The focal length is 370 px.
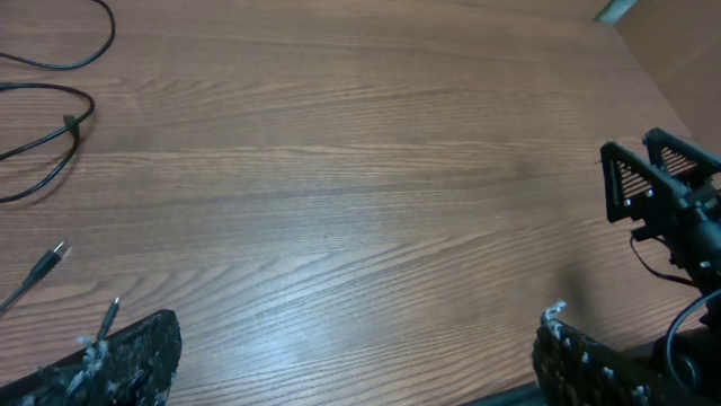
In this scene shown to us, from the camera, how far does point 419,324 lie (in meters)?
0.46

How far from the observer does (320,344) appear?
16.32 inches

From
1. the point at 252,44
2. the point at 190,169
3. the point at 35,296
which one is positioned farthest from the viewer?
the point at 252,44

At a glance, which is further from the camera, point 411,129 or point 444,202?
point 411,129

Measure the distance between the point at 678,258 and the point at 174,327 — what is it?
1.540 ft

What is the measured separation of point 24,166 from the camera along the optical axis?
0.41 metres

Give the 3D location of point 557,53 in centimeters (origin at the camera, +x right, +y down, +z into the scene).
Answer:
(45.1, -34.6, 83.9)

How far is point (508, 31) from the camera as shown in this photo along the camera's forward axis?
827 mm

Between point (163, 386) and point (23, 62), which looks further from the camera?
point (23, 62)

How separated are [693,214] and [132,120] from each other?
63.5 cm

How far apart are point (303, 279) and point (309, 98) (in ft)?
0.94

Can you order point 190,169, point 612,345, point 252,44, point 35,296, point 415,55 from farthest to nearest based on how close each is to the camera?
1. point 415,55
2. point 252,44
3. point 612,345
4. point 190,169
5. point 35,296

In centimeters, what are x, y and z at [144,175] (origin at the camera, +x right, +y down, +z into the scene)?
(-26.6, -3.5, 44.5)

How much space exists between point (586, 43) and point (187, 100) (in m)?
0.93

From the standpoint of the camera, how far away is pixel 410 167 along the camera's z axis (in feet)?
1.86

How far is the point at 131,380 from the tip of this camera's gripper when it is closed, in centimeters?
5.2

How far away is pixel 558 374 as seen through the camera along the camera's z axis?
85mm

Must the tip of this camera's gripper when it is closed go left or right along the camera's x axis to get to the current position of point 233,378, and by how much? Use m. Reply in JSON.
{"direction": "left", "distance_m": 0.132}

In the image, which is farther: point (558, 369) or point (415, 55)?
point (415, 55)

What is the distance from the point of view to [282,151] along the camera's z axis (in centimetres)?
51.5

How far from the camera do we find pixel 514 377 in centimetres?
46.1

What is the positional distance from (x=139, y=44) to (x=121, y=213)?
27.3 cm

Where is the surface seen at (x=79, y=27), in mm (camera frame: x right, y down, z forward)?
(-402, -250, 516)

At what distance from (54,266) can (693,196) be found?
0.63 meters

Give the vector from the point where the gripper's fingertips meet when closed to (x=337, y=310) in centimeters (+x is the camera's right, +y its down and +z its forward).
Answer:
(-2.8, 9.4, 34.2)

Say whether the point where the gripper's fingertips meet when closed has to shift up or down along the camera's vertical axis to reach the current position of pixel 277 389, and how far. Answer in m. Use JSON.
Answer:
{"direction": "down", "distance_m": 0.162}

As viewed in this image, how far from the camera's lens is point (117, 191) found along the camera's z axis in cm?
42.8
